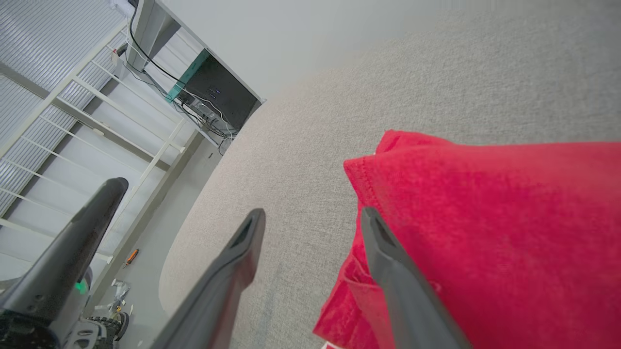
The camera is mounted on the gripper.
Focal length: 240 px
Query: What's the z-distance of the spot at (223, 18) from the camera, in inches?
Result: About 28 inches from the camera.
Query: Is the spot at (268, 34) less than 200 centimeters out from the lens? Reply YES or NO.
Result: YES.
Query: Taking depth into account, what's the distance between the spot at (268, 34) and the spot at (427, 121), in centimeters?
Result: 68 centimeters
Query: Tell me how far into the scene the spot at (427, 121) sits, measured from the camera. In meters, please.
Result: Somewhere near 0.19 meters.
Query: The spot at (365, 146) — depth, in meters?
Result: 0.22 meters.
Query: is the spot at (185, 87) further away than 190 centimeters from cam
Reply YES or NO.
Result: NO.
